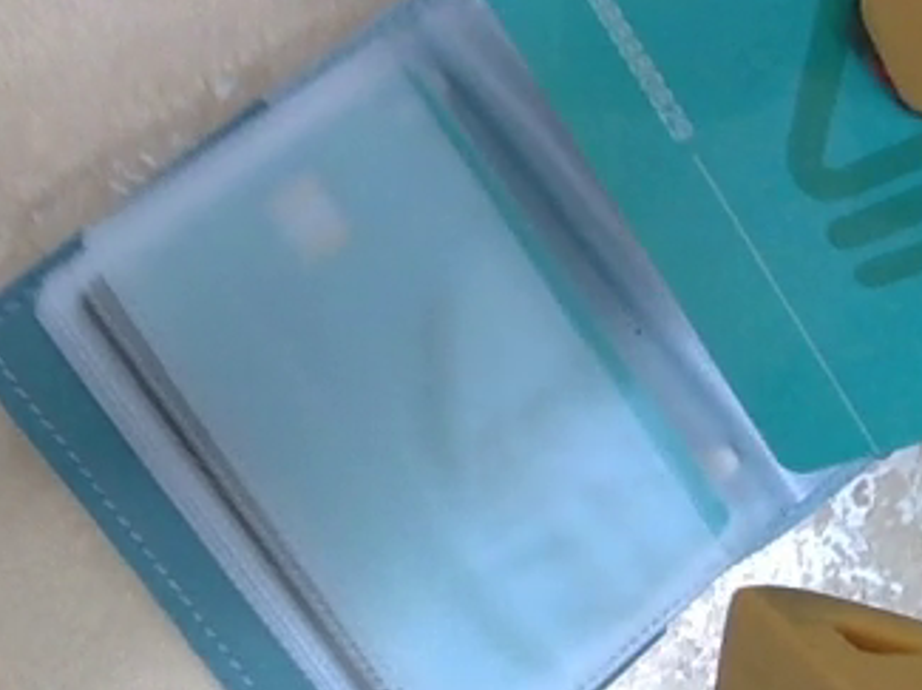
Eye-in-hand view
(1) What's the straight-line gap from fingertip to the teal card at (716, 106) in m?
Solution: The straight-line distance between the gripper tips and the teal card at (716, 106) is 0.072 meters.
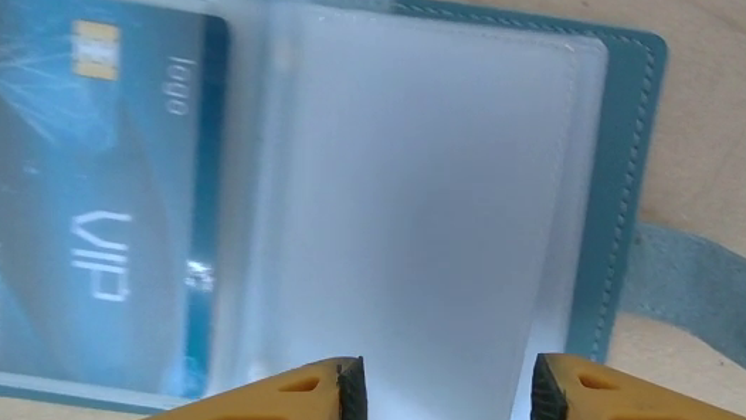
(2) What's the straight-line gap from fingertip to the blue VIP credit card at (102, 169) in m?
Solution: The straight-line distance between the gripper tips and the blue VIP credit card at (102, 169) is 0.086 meters.
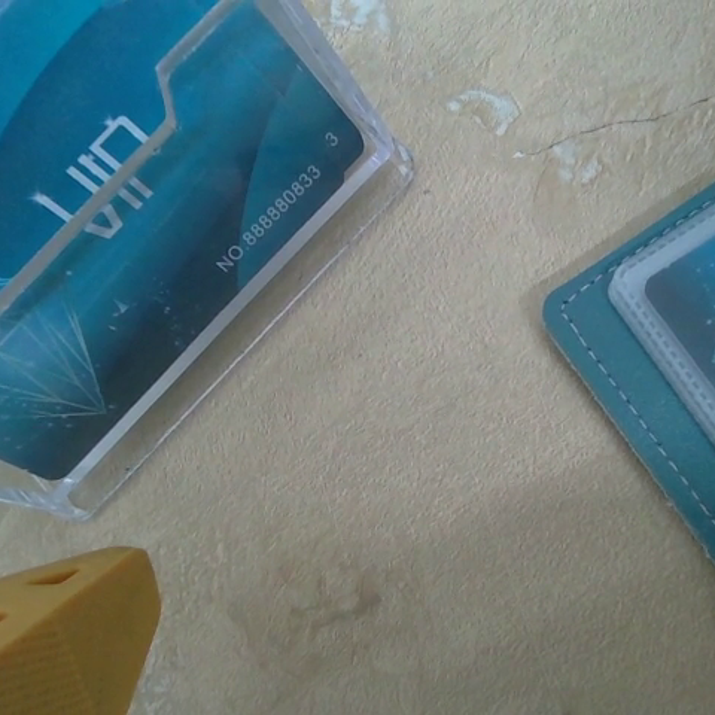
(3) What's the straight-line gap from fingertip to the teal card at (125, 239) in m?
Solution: The straight-line distance between the gripper tips and the teal card at (125, 239) is 0.077 meters.
